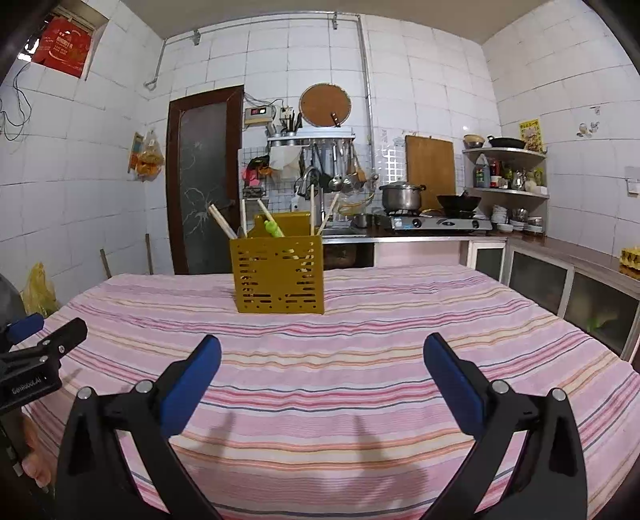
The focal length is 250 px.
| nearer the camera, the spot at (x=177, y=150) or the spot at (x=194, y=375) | The spot at (x=194, y=375). |
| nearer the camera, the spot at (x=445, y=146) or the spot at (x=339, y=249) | The spot at (x=339, y=249). |
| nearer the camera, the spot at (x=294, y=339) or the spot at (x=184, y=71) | The spot at (x=294, y=339). |
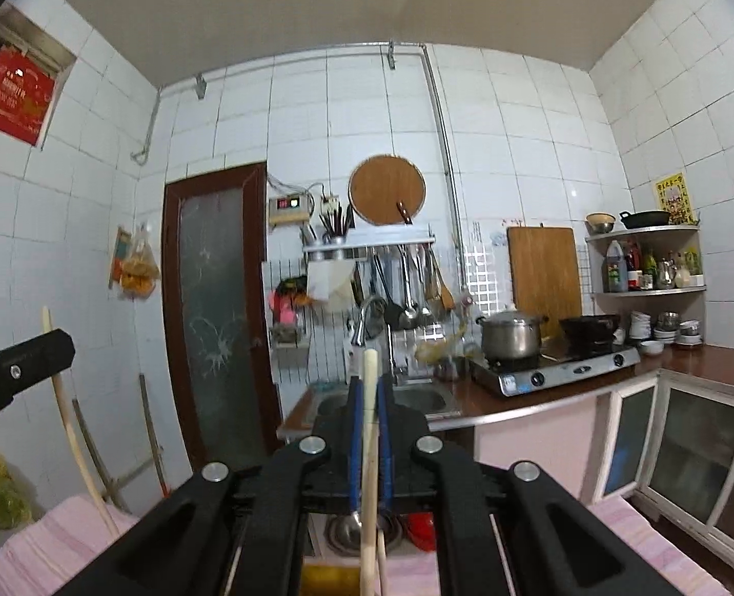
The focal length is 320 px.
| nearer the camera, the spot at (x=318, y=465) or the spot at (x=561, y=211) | The spot at (x=318, y=465). |
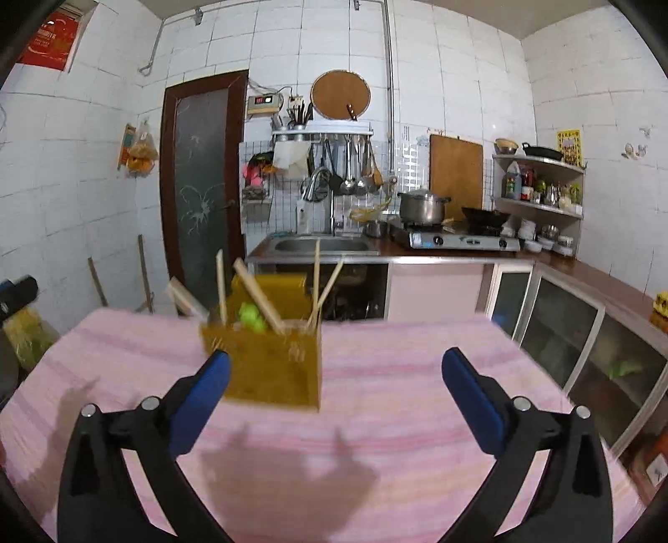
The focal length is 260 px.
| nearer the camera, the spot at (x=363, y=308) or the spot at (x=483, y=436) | The spot at (x=483, y=436). |
